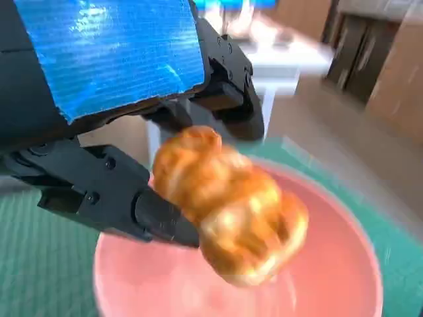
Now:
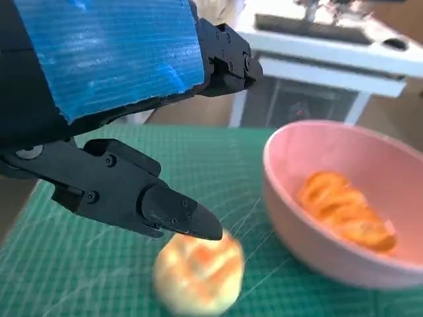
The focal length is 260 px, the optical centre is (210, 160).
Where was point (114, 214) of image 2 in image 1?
on the gripper
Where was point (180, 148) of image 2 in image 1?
[46, 220]
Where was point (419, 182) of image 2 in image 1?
[308, 210]
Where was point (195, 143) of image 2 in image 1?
hidden
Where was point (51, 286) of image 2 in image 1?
out of view
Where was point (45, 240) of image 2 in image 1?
out of view
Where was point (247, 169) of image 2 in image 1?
hidden
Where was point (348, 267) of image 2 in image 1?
out of view
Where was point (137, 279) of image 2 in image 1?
out of view
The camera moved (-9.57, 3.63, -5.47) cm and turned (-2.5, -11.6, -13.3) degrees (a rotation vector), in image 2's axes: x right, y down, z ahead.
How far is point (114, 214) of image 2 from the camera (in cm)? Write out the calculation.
Same point in image 1: it moves with the camera, so can't triangulate
Depth ≈ 8.4 cm
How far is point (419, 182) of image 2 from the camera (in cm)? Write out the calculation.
Same point in image 1: (308, 210)
Lens distortion: small
Corrected for the turn = (308, 210) rotated by (2.5, 11.6, 13.3) degrees = (357, 232)
Parallax in x = 357 - 419 = -62 px
Pixels from centre = 357 - 210 = 147 px
Depth = (focal length × move right - pixels from centre × move ahead) / parallax = (260 × (-9.57) - 147 × (-5.47)) / (-62) = (-2488.2 - (-804.09)) / (-62) = -1684.11 / (-62) = 27.2 cm
